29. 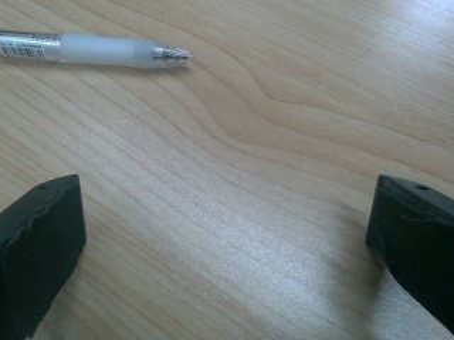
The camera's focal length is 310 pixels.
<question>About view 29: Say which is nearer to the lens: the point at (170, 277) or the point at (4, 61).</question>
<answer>The point at (170, 277).</answer>
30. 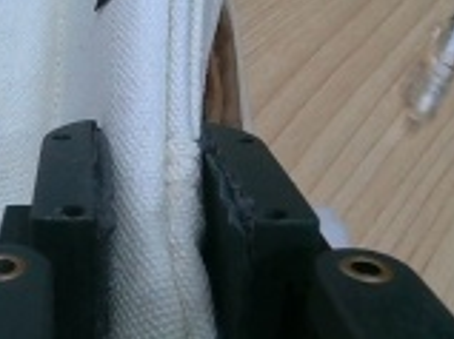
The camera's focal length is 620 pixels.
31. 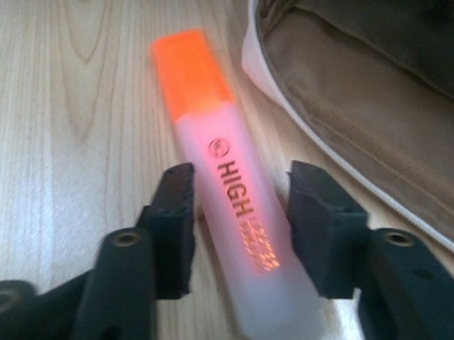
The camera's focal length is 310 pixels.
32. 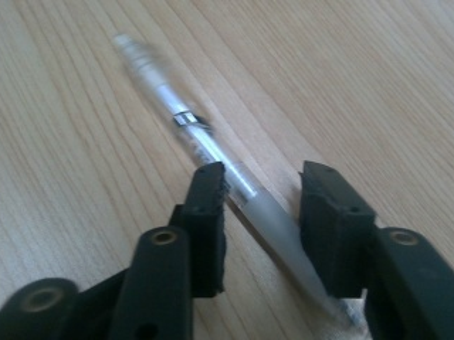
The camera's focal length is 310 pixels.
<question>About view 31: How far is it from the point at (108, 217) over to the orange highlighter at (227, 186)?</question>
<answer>48 millimeters.</answer>
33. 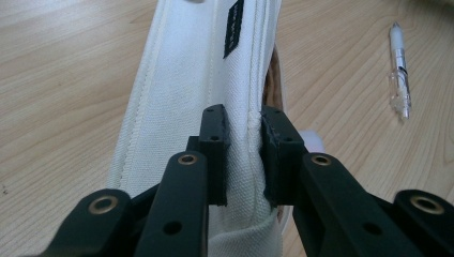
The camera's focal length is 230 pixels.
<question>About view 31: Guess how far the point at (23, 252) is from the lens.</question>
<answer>102 millimeters.</answer>
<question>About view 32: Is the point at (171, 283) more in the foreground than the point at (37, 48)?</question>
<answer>Yes.</answer>
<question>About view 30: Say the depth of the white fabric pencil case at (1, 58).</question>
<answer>184 millimeters.</answer>
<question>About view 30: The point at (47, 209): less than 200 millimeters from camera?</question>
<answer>Yes.</answer>
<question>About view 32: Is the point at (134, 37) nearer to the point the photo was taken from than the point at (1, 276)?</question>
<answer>No.</answer>
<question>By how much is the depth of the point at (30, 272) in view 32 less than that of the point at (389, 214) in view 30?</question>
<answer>112 millimeters.</answer>
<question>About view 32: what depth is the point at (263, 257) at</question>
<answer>105 millimeters.</answer>
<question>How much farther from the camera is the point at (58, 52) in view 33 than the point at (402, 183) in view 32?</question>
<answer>73 millimeters.</answer>
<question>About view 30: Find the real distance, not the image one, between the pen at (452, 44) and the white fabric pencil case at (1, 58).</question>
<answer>190 millimeters.</answer>
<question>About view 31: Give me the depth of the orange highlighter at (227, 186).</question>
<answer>87 millimeters.</answer>
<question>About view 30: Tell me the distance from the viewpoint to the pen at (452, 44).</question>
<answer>283 millimeters.</answer>
